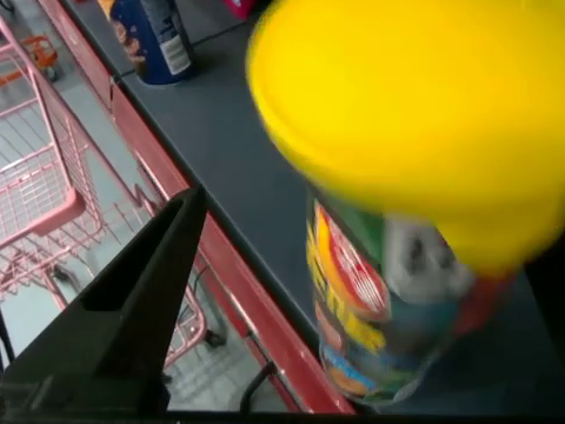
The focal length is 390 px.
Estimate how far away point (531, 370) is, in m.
0.229
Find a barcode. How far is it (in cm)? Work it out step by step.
Location: (174, 52)
Endpoints: (168, 41), (182, 69)
Span in pixels = sqrt((182 - 168)^2 + (69 - 41)^2) = 31 px
Physical span: about 3.0 cm
Depth = focal length * physical span / span in pixels = 390 * 3.0 / 31 = 37.7 cm
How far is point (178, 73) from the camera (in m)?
0.407
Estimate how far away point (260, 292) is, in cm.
26.8
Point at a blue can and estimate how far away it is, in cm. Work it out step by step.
Location: (145, 19)
Endpoints: (125, 47), (179, 19)
Span in pixels = sqrt((179 - 125)^2 + (47 - 19)^2) = 61 px
Physical span: about 5.9 cm
Depth = focal length * physical span / span in pixels = 390 * 5.9 / 61 = 37.7 cm
